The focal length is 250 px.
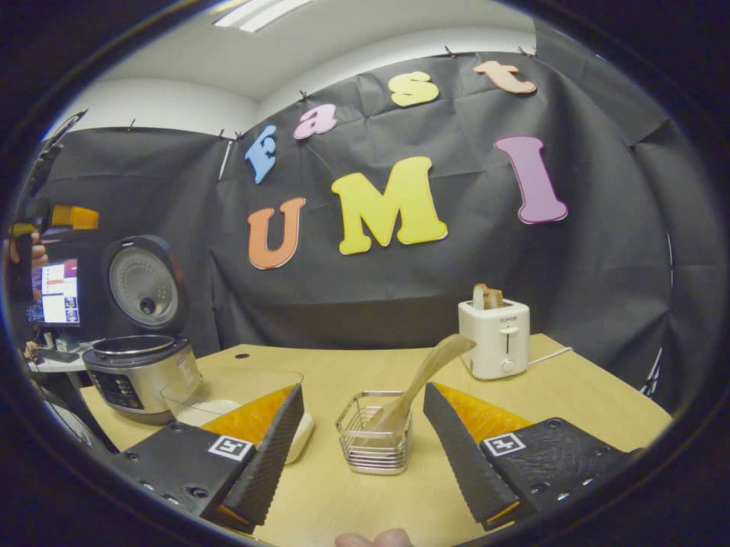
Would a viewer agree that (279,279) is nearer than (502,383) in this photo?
No

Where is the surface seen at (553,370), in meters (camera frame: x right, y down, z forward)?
(0.426, 0.230, 0.397)

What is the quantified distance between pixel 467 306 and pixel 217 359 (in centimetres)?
86.6

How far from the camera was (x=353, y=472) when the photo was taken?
0.21 m

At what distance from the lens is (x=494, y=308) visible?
506 mm

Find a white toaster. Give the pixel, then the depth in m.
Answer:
(495, 346), 0.433 m

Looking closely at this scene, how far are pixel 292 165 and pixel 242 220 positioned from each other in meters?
0.38

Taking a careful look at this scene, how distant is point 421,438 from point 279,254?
34.26 inches

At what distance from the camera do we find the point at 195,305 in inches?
39.65

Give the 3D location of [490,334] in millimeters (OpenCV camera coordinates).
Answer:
(251, 132, 439)

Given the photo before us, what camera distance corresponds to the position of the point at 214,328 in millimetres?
1062

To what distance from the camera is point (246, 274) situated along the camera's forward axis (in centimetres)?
101.1

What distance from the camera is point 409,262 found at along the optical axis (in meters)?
0.73

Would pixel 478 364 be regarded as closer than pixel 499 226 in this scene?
Yes

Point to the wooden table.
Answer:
[581, 395]

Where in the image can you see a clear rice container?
[231,395]

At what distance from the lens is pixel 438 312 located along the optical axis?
2.303 feet

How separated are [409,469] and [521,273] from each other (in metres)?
0.62

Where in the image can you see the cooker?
[136,372]

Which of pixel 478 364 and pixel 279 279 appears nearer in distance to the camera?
pixel 478 364

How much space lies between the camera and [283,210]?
968mm

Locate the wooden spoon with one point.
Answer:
(433, 368)

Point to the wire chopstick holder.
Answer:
(374, 437)
